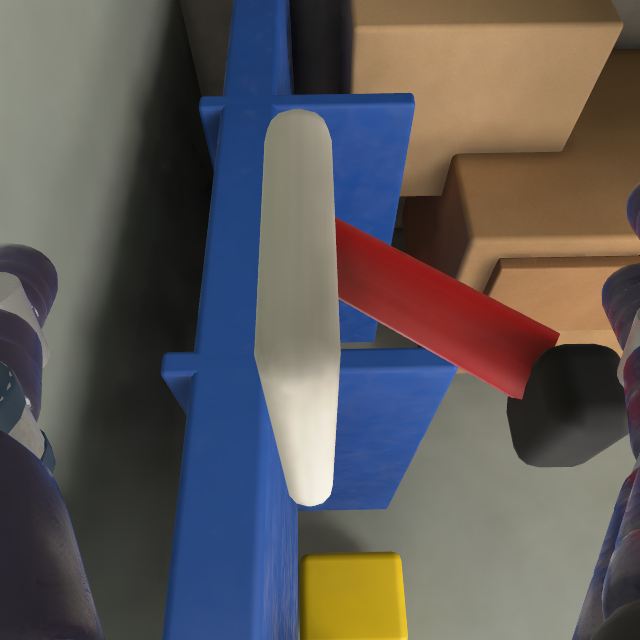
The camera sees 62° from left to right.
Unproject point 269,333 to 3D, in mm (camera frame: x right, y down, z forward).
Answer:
(-10, 3, 107)

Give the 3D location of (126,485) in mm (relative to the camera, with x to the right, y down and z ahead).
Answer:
(-288, 246, 799)

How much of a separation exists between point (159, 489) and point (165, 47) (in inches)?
33.24

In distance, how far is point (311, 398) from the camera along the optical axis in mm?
113

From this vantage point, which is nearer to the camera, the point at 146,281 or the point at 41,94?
the point at 41,94

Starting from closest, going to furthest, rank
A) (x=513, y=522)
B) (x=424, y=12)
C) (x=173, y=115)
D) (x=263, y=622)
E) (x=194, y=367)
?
(x=263, y=622) < (x=194, y=367) < (x=424, y=12) < (x=173, y=115) < (x=513, y=522)

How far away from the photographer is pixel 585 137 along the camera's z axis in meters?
1.13

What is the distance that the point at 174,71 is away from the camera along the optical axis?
3.676ft

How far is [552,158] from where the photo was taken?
1102mm

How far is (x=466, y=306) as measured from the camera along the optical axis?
0.17 metres

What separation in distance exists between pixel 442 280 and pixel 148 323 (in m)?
0.81

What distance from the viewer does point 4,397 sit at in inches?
3.11

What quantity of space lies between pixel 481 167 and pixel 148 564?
0.96m

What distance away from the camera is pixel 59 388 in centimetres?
59.8

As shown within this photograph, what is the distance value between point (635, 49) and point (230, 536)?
1.44 metres

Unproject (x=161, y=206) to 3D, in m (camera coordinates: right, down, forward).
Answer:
(-0.297, -0.213, 1.007)

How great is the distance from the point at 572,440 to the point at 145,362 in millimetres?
832

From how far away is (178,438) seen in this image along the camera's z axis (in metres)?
1.10

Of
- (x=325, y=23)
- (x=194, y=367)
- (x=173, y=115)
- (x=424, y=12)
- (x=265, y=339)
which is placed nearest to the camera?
(x=265, y=339)

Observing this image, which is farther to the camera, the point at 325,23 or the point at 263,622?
the point at 325,23

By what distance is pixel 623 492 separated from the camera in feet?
0.27

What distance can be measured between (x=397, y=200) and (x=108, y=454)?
1.944 feet

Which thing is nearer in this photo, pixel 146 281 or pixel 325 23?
pixel 146 281
